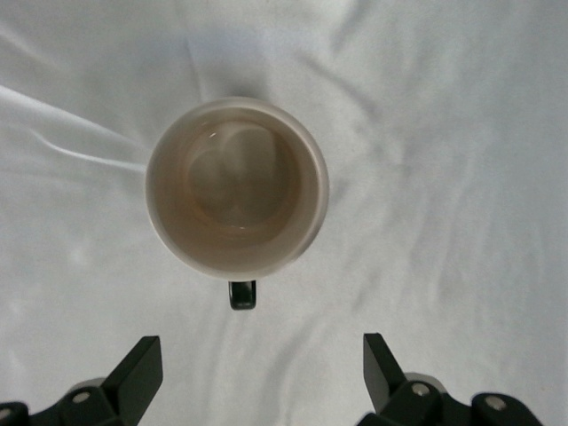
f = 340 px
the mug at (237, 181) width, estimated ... 111 mm
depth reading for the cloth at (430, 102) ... 261 mm
